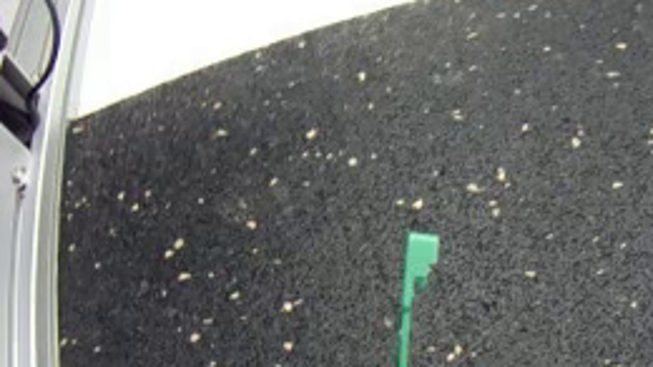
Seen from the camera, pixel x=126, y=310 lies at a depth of 33 cm.
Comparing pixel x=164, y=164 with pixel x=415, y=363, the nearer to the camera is pixel x=415, y=363.
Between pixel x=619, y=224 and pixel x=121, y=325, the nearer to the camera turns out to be pixel x=619, y=224.
